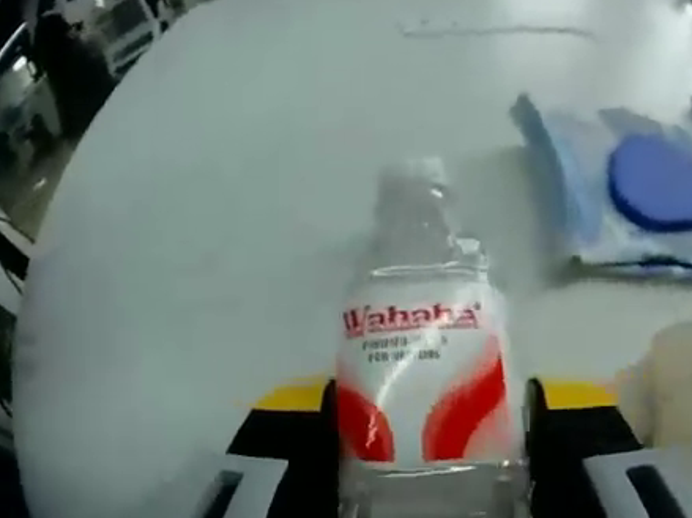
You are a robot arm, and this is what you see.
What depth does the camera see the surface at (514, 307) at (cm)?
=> Depth: 13.2 cm.
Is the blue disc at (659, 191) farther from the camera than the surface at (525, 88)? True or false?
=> False.
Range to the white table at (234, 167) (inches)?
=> 8.5 in.
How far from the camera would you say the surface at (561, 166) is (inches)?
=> The camera is 5.3 in from the surface at (561, 166).
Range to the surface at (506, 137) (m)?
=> Close to 0.184 m.
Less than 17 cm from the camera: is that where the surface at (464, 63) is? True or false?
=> False.
